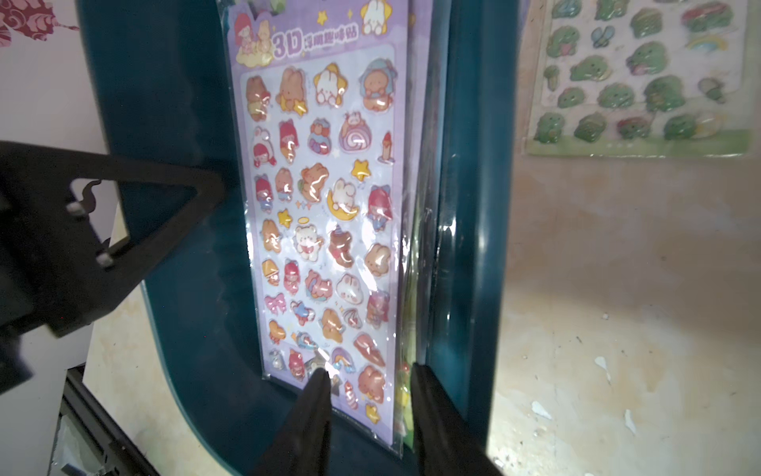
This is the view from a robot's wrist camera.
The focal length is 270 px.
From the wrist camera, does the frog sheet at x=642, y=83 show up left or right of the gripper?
Right, no doubt.
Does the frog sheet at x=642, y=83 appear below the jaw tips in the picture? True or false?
False.
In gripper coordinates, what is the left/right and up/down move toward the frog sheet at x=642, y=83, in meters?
It's 0.156 meters to the right and 0.091 meters up.
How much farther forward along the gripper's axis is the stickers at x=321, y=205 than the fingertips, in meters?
The stickers at x=321, y=205: 0.063 meters.
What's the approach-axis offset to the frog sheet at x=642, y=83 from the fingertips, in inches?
The frog sheet at x=642, y=83 is 4.5 inches ahead.
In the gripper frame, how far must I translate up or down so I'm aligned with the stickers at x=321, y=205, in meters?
The up/down move of the end effector in its own frame that lines it up with the stickers at x=321, y=205 is 0.039 meters up.
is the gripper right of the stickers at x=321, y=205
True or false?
True.
